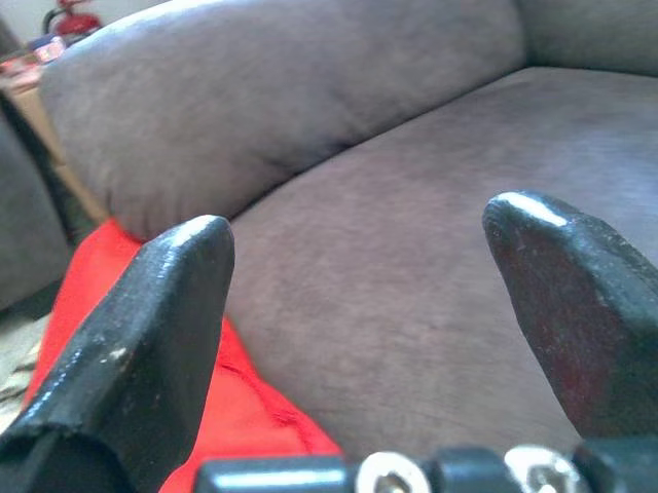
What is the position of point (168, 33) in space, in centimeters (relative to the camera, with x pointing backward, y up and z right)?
(-39.9, 20.0, -15.2)

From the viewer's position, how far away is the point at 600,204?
272mm

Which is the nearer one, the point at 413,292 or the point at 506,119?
the point at 413,292

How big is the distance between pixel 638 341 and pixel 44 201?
1028mm

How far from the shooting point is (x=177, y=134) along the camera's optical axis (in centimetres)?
35.7

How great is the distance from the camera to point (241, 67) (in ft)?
1.26

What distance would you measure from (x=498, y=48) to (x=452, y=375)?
17.04 inches

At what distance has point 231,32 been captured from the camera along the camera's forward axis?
401 mm

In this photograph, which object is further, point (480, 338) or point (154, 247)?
point (480, 338)

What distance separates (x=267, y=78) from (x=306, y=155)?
0.08 meters

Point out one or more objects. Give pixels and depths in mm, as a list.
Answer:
- red pillow [221,412]: 226 mm

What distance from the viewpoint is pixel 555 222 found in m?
0.08

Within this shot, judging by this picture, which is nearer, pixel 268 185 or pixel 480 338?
pixel 480 338

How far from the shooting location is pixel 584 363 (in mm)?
69

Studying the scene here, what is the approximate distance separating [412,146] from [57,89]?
340mm

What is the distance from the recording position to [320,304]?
28.1cm

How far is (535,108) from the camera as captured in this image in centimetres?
40.2

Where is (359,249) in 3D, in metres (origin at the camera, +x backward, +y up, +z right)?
(-0.302, -0.007, 0.025)
